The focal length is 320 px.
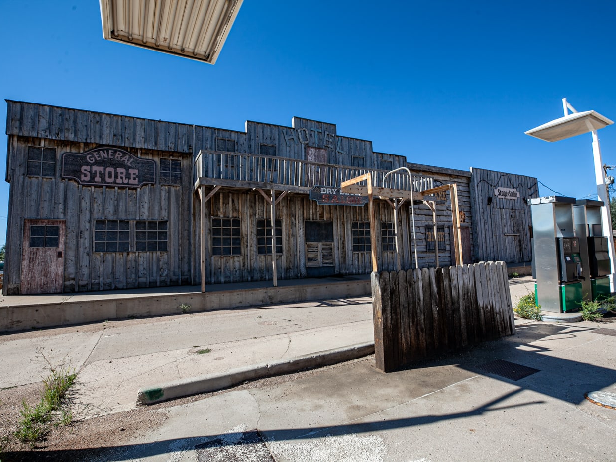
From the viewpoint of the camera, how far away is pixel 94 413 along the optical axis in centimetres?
351

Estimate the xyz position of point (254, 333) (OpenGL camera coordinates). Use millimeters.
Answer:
(-1133, -2181, -6712)

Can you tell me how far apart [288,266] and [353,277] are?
2932mm

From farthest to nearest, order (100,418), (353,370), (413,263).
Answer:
(413,263)
(353,370)
(100,418)

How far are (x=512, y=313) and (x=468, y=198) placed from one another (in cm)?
1391

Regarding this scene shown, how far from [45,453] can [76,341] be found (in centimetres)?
460

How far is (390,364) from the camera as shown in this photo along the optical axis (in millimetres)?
4544

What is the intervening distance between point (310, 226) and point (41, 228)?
375 inches

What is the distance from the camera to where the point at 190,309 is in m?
9.35

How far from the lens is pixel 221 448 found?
9.00 feet

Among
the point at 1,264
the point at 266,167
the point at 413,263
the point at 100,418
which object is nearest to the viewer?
the point at 100,418

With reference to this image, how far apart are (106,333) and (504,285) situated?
8.55 metres

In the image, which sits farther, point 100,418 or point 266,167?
point 266,167

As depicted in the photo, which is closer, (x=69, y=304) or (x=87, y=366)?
(x=87, y=366)

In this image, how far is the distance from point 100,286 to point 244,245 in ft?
16.6

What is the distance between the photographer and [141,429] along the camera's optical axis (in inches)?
122

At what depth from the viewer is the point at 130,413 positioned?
11.4ft

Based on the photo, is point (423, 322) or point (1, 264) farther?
point (1, 264)

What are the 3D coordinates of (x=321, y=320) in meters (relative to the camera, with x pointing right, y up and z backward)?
(0.34, -2.25, -7.95)

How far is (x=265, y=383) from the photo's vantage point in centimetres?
426

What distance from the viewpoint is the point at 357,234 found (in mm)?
15097

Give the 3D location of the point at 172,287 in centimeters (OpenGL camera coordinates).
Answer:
(-467, -197, -1098)

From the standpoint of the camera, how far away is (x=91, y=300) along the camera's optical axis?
8.52m
